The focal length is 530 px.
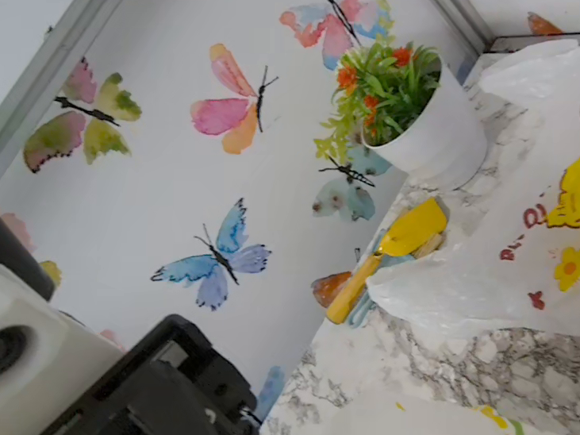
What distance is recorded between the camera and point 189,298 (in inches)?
29.80

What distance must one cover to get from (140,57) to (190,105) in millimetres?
67

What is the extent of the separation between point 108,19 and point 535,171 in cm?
44.7

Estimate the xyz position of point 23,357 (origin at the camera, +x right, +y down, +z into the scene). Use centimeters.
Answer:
(-7.3, 3.9, 18.1)

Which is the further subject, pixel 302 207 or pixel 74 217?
pixel 302 207

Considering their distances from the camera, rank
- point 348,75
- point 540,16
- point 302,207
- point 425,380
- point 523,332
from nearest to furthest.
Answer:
point 523,332
point 425,380
point 348,75
point 540,16
point 302,207

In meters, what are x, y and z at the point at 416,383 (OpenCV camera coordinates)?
(0.132, 0.164, 0.541)

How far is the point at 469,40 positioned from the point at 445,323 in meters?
0.488

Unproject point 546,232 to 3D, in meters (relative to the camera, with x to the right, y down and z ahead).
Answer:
(0.213, 0.010, 0.411)

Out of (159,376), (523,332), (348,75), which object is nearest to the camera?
(159,376)

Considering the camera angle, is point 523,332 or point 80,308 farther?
point 80,308

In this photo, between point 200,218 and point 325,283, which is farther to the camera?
point 325,283

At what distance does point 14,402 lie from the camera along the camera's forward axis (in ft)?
0.608

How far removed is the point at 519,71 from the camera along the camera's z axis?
0.553m

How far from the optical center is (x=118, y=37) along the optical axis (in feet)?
2.237

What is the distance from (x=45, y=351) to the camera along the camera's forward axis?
186 mm

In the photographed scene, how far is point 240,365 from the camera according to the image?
794mm

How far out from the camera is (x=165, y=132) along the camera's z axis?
71.4 centimetres

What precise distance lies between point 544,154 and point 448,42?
0.356 metres

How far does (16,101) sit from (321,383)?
1.352 ft

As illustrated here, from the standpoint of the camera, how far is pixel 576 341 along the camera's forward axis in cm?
40.4

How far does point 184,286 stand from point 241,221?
0.345ft

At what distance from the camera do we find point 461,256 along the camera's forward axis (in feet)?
1.567
